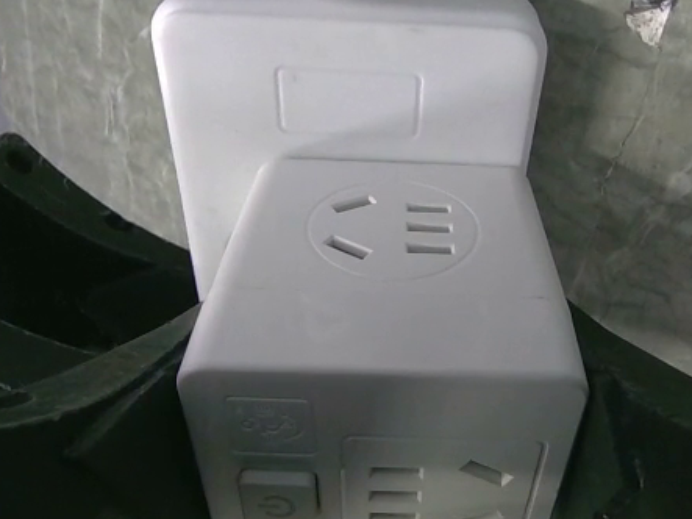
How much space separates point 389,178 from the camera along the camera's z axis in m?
0.123

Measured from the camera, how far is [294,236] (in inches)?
4.31

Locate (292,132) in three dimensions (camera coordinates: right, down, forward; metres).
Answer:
(-0.011, -0.026, 0.126)

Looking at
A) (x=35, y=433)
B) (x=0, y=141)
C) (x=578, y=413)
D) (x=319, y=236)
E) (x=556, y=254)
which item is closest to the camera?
(x=35, y=433)

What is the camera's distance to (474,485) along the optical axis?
0.096m

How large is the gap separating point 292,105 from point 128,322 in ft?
0.383

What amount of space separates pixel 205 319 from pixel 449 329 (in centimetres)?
3.7

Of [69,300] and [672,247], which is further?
[69,300]

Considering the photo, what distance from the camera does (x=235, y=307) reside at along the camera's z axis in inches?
3.80

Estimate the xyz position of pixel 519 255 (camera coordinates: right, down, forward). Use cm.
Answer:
(3.0, -0.1, 10.3)

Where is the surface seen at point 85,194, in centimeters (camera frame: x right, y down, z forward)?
(-8.2, -2.1, 20.3)

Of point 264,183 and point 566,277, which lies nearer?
point 264,183

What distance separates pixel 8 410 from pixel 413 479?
5.6 cm

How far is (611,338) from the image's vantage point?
9.7 centimetres

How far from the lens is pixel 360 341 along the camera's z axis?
0.295 feet

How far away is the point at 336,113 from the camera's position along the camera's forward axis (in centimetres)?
12.3

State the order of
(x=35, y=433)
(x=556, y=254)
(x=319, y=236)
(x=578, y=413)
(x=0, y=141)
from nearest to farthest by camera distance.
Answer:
(x=35, y=433), (x=578, y=413), (x=319, y=236), (x=556, y=254), (x=0, y=141)

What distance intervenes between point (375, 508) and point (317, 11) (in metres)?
0.087

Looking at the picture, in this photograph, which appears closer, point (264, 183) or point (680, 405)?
point (680, 405)

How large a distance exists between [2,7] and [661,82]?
1.458ft

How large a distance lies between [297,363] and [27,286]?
0.142m

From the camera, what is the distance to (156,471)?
0.093m

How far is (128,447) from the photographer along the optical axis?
8.4cm
